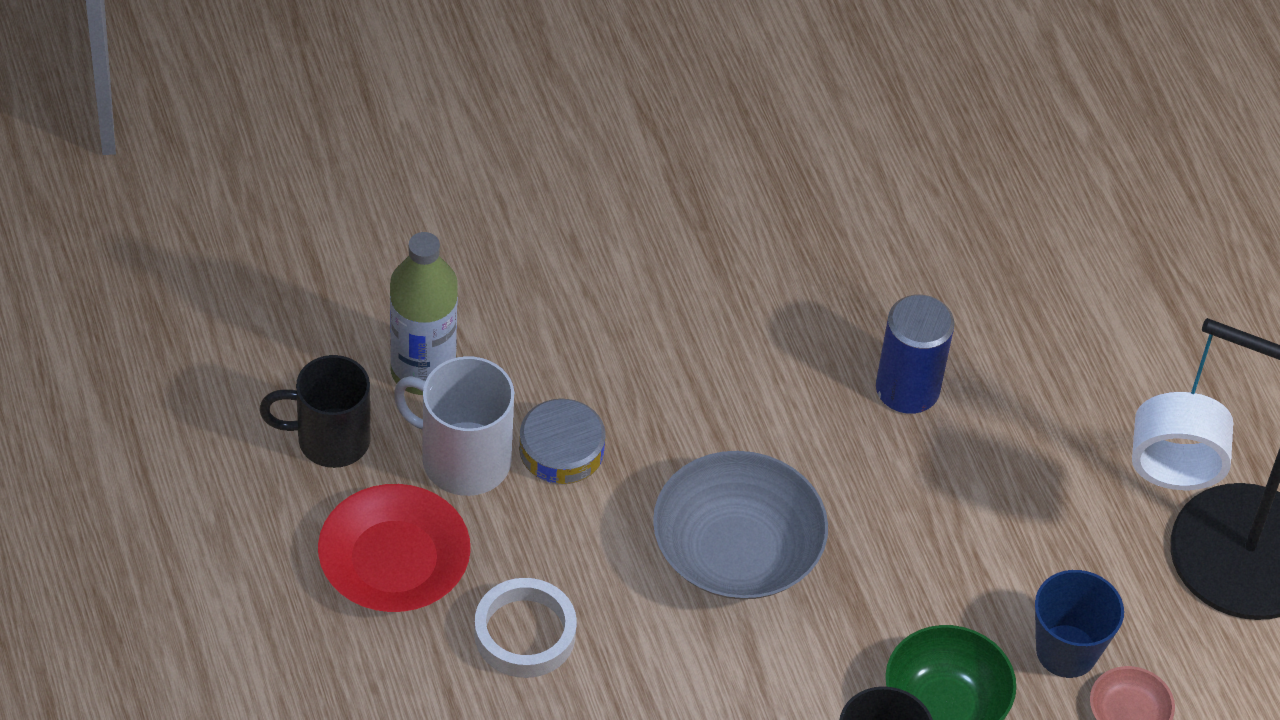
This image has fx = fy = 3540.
what is distance between pixel (585, 274) and the plate at pixel (394, 547)
Measure in m. Tell me briefly. 0.39 m or so.
How far apart, point to point, are the bowl at pixel (740, 524) and the can at pixel (562, 441)? Measure in m. Tell me briefly. Somewhere around 0.19 m.
What's the as-the-crow-flies distance from pixel (590, 216) to pixel (931, 682)? Measure in m. Tell me briefly. Roughly 0.65 m in a straight line.
How much is the distance from pixel (5, 23) to pixel (1062, 426)? Measure in m. Tell me briefly. They're about 1.22 m apart.
Tell me if the can at pixel (562, 441) is beyond 2 m from the camera. (yes/no) Yes.
Calculate the distance from pixel (951, 326) to pixel (891, 350). Measure in m. Tell me briefly. It's about 0.06 m.
Work out how far pixel (931, 682) is from the camera's viewpoint. Measure in m. Tell me briefly. Approximately 3.40 m.
